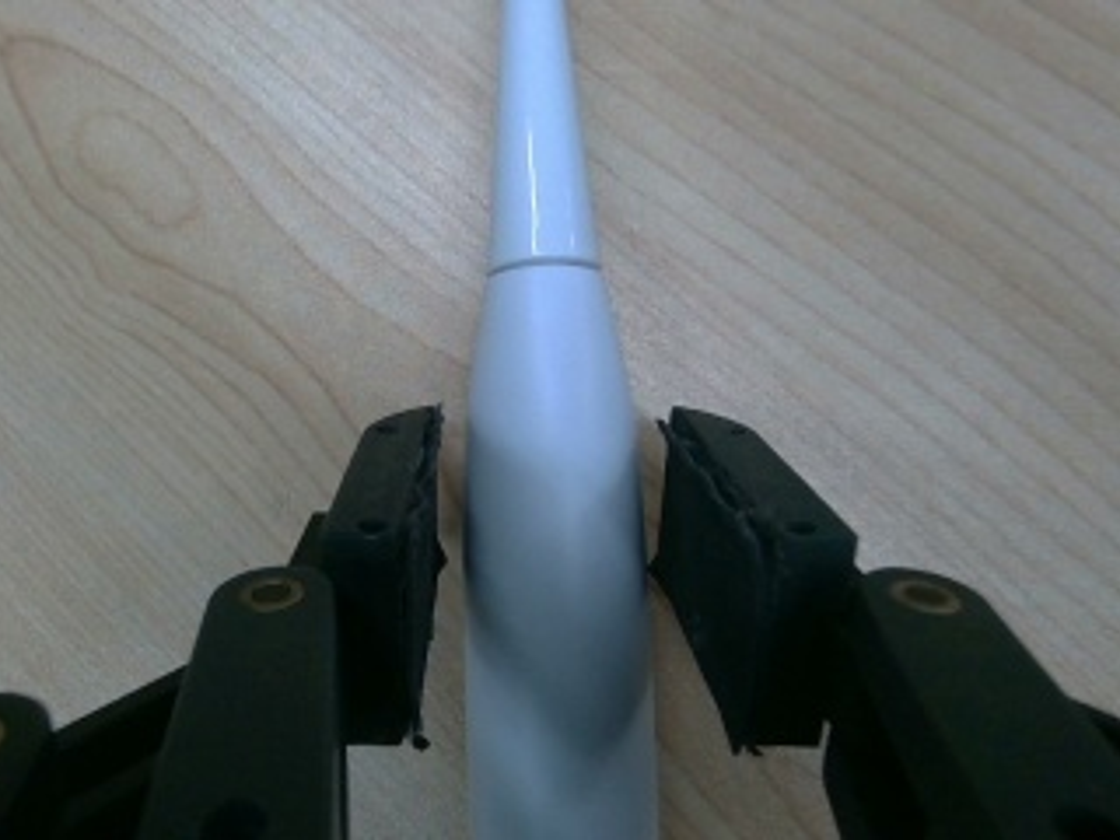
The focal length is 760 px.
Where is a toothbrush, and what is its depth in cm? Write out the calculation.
Location: (554, 540)
Edge pixels: (472, 421), (633, 419)
Apparent span = √((633 - 472)² + (421 - 419)²) = 161 px
Real span ≈ 1.9 cm
Distance = focal length × real span / apparent span = 760 × 1.9 / 161 = 9.0 cm
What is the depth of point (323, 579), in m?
0.069
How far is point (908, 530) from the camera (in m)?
0.112
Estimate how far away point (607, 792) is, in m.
0.083
